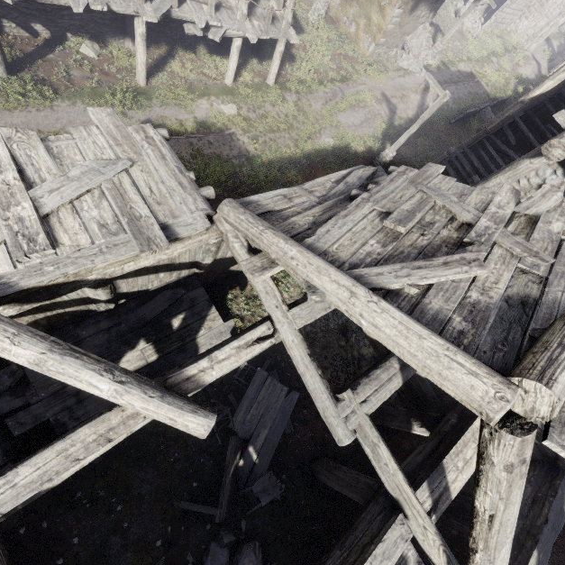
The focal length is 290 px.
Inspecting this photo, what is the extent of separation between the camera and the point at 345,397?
532 cm

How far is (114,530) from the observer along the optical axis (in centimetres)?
664

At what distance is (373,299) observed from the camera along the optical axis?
3585 millimetres

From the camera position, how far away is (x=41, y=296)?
175 inches

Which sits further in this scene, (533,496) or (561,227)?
(533,496)

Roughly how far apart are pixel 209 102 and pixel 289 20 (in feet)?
17.5

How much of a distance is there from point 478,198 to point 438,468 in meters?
5.24

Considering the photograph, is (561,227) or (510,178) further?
(510,178)

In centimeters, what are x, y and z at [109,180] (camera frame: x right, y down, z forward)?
(-307, -181, 513)

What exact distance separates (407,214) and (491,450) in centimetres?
362

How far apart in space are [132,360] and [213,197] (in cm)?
429

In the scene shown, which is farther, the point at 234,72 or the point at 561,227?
the point at 234,72

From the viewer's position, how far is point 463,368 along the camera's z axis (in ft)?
9.49

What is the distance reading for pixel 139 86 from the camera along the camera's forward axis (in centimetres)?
1256

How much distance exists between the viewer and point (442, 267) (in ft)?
13.5

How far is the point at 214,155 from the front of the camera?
12.3 metres

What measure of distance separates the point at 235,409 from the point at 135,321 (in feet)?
12.8

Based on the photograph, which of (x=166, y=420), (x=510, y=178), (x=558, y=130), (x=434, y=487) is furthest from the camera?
(x=558, y=130)

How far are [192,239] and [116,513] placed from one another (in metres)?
6.68

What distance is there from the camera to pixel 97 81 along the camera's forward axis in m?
12.0

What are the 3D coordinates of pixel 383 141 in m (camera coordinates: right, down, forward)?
(6.40, -8.91, 18.33)

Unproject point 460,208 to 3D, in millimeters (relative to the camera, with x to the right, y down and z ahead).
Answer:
(3223, -1334, 5218)

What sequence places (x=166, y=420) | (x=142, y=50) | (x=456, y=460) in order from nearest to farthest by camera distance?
(x=166, y=420) < (x=456, y=460) < (x=142, y=50)
